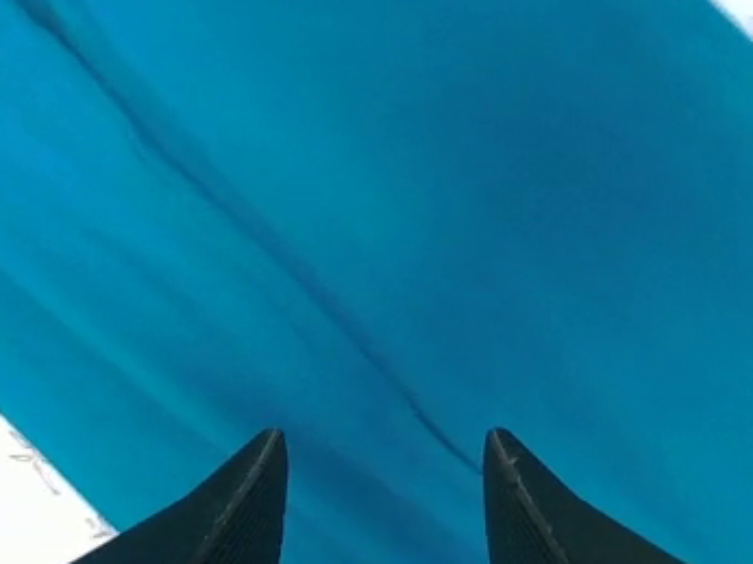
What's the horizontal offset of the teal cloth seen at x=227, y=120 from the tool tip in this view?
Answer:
Approximately 0.038 meters left.
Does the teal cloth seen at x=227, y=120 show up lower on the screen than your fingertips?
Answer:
No.
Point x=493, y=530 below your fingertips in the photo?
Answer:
Yes.
